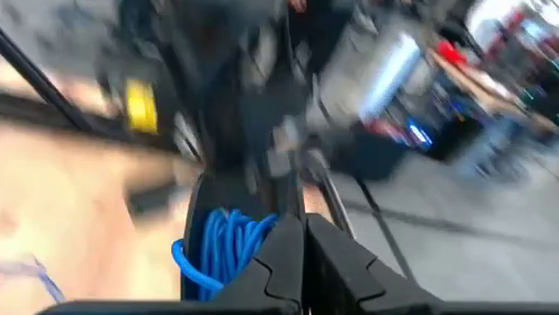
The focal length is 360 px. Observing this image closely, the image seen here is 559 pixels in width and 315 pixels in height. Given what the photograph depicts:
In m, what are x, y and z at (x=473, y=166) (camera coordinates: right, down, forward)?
(1.740, 0.082, 3.248)

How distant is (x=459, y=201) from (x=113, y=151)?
282.4 centimetres

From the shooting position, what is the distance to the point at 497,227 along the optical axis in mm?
2760

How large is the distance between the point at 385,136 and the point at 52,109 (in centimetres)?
200.6

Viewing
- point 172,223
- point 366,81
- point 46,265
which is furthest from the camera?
point 366,81

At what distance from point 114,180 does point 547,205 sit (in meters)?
4.098

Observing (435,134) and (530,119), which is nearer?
(530,119)

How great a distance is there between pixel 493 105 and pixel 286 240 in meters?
3.184

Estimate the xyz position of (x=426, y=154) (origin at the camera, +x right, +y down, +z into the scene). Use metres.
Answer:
(1.348, -0.028, 3.309)

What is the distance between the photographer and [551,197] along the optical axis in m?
3.695

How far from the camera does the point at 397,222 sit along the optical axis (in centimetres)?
228.8

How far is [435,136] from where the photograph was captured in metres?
3.222

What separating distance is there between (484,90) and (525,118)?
37.3cm

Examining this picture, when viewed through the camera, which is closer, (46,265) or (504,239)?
(46,265)

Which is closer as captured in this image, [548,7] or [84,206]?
[84,206]

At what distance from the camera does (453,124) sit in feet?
10.200

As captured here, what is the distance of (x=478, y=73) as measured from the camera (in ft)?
10.626

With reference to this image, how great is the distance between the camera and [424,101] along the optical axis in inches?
135.07

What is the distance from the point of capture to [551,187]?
3.937 m

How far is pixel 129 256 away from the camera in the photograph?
0.486 metres

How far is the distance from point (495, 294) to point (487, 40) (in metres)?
2.337

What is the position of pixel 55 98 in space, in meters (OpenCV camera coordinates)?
(-0.378, -0.099, 0.587)

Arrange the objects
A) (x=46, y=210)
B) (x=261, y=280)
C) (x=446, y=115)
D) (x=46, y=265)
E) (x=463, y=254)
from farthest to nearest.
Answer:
(x=446, y=115) → (x=463, y=254) → (x=46, y=210) → (x=46, y=265) → (x=261, y=280)
